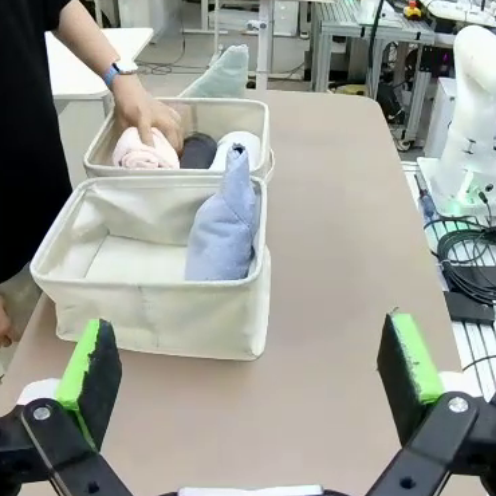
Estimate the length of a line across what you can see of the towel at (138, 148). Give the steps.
Actual span ≈ 9.3 cm
Opposite edges: (114, 148), (173, 148)
Apparent span = 173 - 114 = 59 px
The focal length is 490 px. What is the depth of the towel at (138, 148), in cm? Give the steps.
Depth = focal length × actual span / apparent span = 490 × 9.3 / 59 = 77.2 cm
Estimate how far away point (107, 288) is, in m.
0.528
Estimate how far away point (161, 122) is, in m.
0.799
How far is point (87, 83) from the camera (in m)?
1.281
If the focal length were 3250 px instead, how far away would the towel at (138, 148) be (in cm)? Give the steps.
Depth = focal length × actual span / apparent span = 3250 × 9.3 / 59 = 512.3 cm
